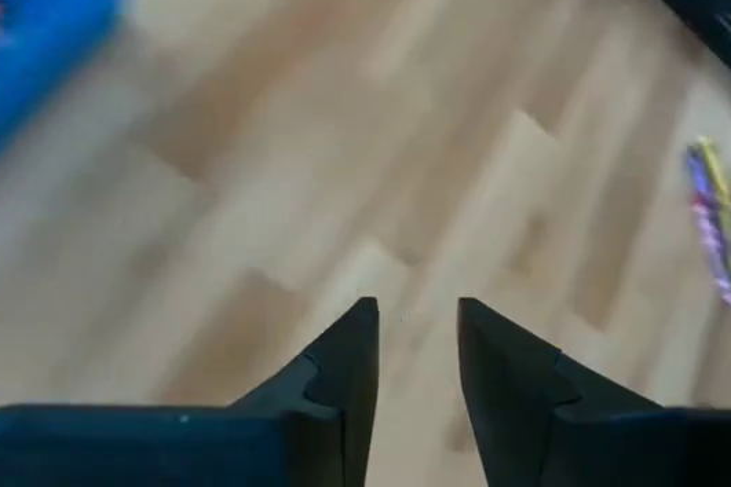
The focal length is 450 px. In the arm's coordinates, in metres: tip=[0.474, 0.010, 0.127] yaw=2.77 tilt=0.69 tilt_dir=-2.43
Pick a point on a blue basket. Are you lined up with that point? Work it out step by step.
Blue basket: at (58, 24)
Where the gripper would land, going straight down: (309, 338)
Offset right in the image ≈ -0.115 m
Offset up in the image ≈ 0.117 m
Image right, in the arm's axes = (cos(yaw), sin(yaw)) = (cos(2.77), sin(2.77)) = (-0.932, 0.363)
Image up, in the arm's axes = (-sin(yaw), cos(yaw)) = (-0.363, -0.932)
Move = offset right * image right + offset up * image up = -0.115 * (-0.932, 0.363) + 0.117 * (-0.363, -0.932) = (0.065, -0.151) m
New position = tip + move = (0.474, 0.010) + (0.065, -0.151) = (0.539, -0.141) m
Distance to move = sqrt(0.065^2 + (-0.151)^2) = 0.164 m
Lined up (within 0.02 m)? 0.164 >= 0.02, so no
